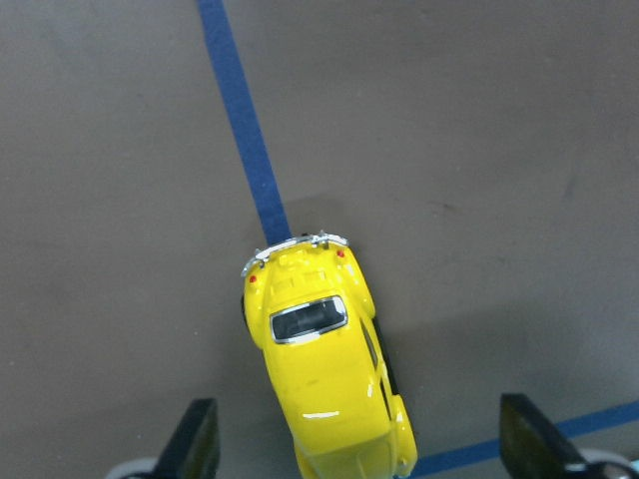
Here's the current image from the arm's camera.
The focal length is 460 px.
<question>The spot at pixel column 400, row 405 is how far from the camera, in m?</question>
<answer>approx. 0.184 metres</answer>
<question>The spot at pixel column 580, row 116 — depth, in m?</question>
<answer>approx. 0.173 metres</answer>
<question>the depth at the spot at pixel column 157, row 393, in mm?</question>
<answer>approx. 197 millimetres</answer>
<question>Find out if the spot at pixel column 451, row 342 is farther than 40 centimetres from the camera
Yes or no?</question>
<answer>no</answer>
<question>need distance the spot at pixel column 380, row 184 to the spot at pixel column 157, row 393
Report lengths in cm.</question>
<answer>approx. 12.8 centimetres</answer>
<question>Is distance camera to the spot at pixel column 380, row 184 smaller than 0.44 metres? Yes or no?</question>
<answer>yes</answer>
